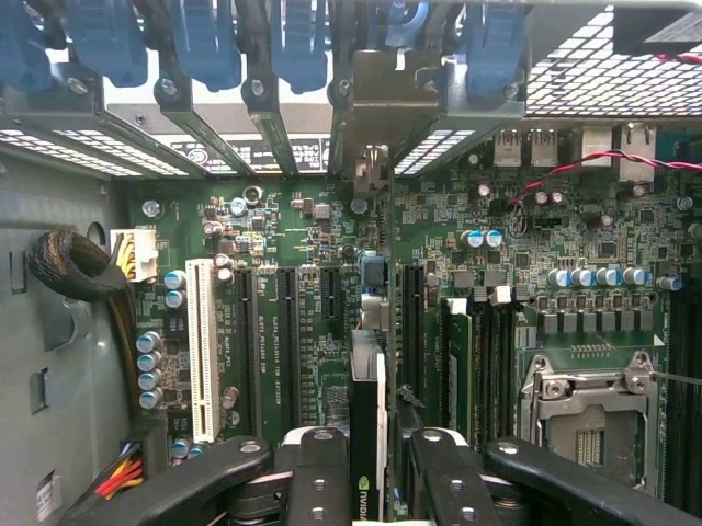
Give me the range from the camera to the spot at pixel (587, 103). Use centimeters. ~16.2 cm
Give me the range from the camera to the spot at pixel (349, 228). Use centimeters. ~21.3 cm
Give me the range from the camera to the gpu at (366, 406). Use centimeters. ~12.0 cm
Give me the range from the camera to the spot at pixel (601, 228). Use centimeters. ~22.1 cm
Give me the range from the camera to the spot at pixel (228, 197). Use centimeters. ~20.9 cm
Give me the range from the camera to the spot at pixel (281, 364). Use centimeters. ~21.4 cm
